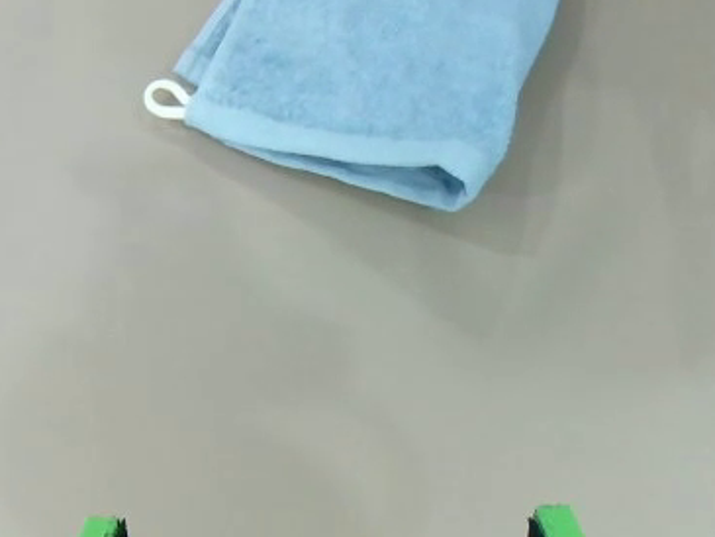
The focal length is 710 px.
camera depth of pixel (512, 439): 36.0 centimeters.
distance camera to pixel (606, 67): 39.3 centimeters.
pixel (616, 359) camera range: 36.5 centimeters.
